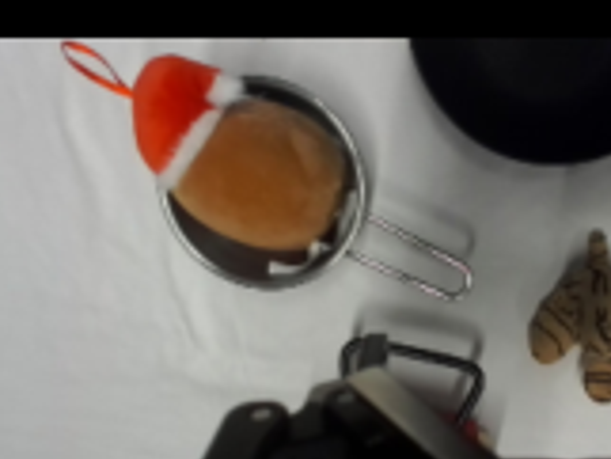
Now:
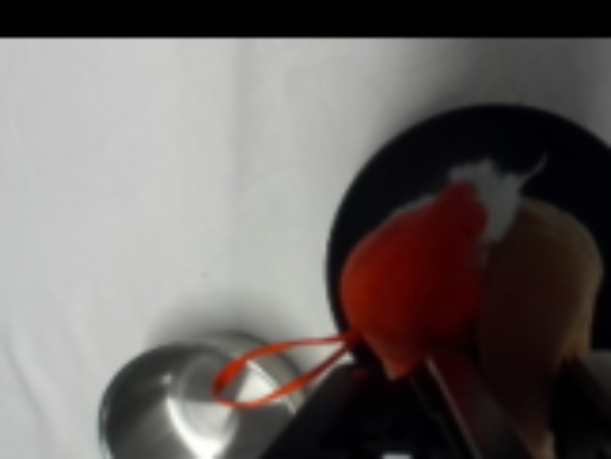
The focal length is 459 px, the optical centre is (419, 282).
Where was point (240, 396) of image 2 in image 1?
hidden
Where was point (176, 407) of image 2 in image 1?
hidden
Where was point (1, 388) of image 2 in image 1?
[50, 160]
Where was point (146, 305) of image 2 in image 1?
hidden
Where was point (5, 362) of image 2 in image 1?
[55, 130]
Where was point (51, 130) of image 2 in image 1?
out of view
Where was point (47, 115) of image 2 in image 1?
out of view
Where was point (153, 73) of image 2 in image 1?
out of view
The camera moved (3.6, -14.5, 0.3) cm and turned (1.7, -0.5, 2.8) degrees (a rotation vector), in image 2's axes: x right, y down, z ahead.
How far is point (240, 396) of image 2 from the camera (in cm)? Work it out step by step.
Match in image 1: hidden, so can't triangulate
Estimated depth: about 32.8 cm
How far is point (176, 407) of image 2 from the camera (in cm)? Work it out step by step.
Match in image 1: hidden, so can't triangulate
Estimated depth: about 32.9 cm
